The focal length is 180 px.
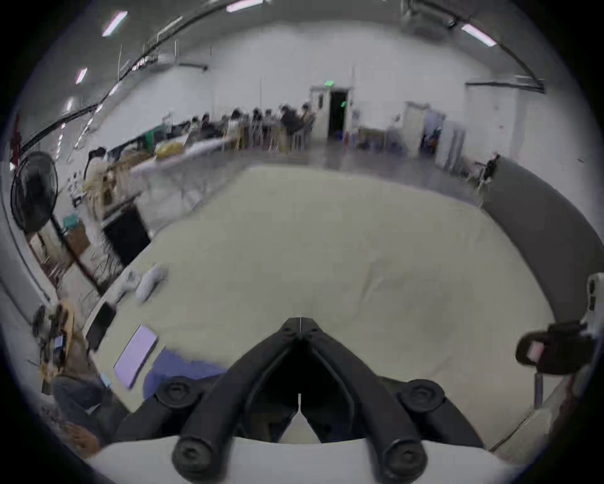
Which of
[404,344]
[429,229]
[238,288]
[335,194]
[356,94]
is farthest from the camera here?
[356,94]

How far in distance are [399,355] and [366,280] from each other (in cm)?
23.2

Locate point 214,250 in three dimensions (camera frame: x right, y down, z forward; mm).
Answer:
(-317, 27, 597)

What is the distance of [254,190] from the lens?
105.0 centimetres

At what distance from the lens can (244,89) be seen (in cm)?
535.1

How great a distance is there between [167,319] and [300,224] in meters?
0.586

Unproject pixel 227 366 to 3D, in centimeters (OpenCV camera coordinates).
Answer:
(-15.6, 25.8, 29.4)

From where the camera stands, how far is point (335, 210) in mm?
836

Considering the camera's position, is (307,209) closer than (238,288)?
No

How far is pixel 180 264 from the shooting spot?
1.738 ft

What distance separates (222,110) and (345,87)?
528.4cm

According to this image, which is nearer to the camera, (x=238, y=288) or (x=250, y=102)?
(x=238, y=288)

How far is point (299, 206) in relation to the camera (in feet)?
2.865

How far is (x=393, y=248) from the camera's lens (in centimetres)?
60.8

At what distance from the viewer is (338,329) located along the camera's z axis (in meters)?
0.376

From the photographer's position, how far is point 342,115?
556.1 centimetres

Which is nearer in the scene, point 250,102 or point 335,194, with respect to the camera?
point 335,194

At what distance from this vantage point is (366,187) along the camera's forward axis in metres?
1.139

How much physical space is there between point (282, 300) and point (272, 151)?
211.96 inches

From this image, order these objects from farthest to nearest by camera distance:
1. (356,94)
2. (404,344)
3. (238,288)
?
(356,94), (238,288), (404,344)

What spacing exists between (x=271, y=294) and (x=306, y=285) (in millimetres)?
98

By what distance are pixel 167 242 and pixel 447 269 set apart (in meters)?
1.123

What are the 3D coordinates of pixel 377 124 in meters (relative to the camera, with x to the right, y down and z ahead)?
(2.801, -4.373, 5.283)
